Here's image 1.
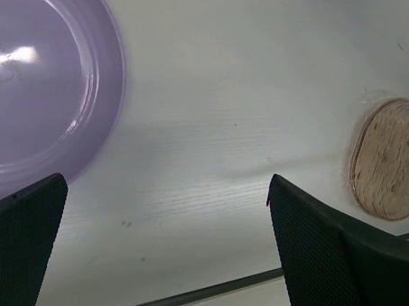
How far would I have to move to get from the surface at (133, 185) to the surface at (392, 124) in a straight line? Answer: 12.7 inches
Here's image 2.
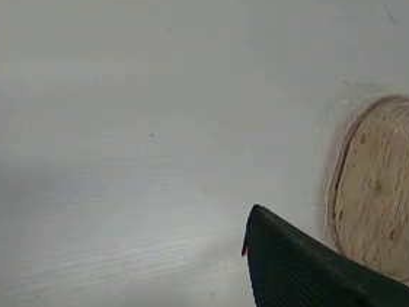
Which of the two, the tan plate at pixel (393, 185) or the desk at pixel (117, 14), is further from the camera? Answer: the tan plate
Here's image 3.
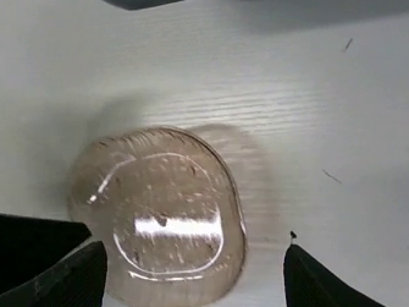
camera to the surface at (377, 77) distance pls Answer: 13.6 inches
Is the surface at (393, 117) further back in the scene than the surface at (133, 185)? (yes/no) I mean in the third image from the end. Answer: yes
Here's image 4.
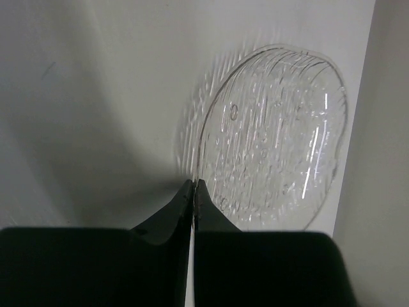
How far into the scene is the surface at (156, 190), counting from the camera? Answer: 5.3 inches
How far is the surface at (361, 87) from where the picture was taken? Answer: 11.9 inches
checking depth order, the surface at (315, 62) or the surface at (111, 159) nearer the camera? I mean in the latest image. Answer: the surface at (111, 159)
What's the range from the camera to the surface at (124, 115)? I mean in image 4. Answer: 4.4 inches
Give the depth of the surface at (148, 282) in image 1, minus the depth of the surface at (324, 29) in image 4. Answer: 5.5 inches
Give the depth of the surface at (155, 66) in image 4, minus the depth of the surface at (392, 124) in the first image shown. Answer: -13.0 inches
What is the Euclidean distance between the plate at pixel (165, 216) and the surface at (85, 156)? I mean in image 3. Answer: 3.4 inches
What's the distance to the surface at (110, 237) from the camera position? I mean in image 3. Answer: 15.2 inches
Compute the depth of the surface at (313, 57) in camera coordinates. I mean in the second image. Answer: 17.1 inches
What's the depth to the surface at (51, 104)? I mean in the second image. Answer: 12.4 inches
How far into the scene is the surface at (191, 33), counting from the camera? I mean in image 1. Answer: 12.3 inches
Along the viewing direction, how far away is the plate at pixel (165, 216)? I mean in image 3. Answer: 14.3 inches
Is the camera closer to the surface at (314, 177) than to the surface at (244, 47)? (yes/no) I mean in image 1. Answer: no
